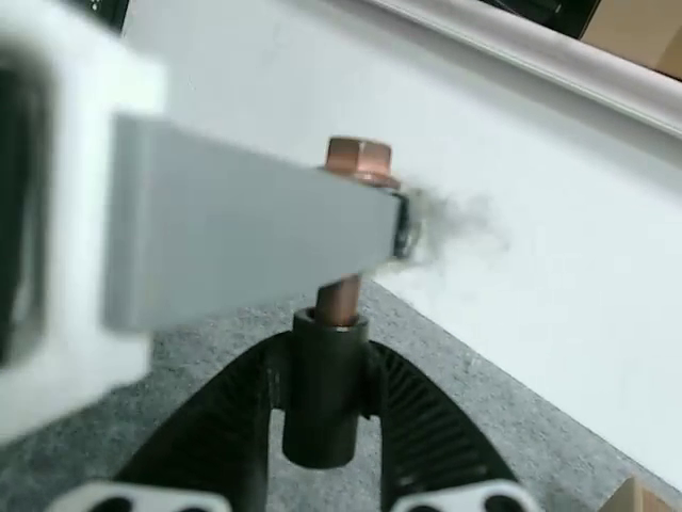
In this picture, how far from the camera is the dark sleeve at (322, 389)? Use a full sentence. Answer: The dark sleeve at (322, 389) has a depth from the camera of 0.113 m.
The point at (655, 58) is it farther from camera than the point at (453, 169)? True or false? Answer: False
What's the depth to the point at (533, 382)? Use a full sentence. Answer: The range from the camera to the point at (533, 382) is 0.429 m.
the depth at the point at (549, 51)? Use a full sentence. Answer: The camera is separated from the point at (549, 51) by 0.366 m.
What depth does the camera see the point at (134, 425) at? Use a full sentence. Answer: In this image, the depth of the point at (134, 425) is roughly 0.223 m.
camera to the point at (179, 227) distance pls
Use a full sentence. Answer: From the viewpoint of this photo, the point at (179, 227) is 0.060 m away.
